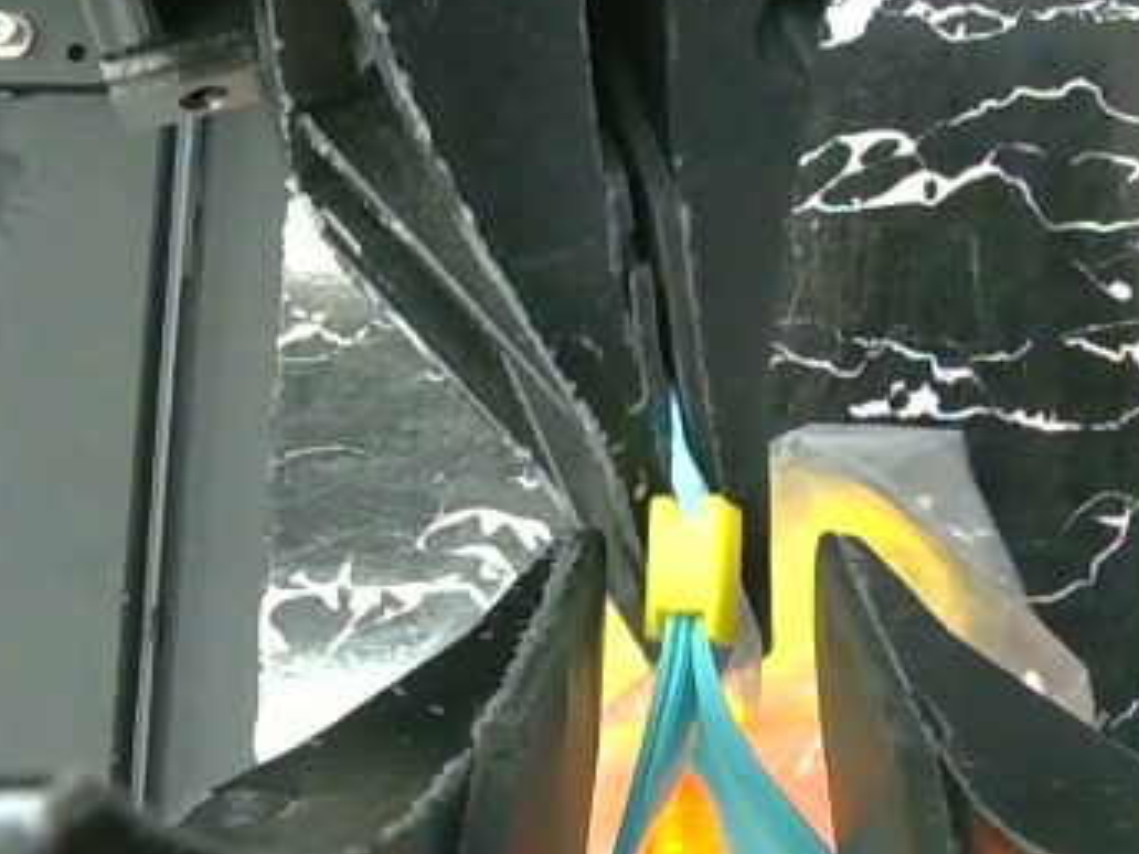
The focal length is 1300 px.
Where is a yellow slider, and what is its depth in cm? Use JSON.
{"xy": [693, 567], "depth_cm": 13.4}
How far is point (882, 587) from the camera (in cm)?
12.3
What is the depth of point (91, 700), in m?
0.377
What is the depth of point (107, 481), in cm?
38.6
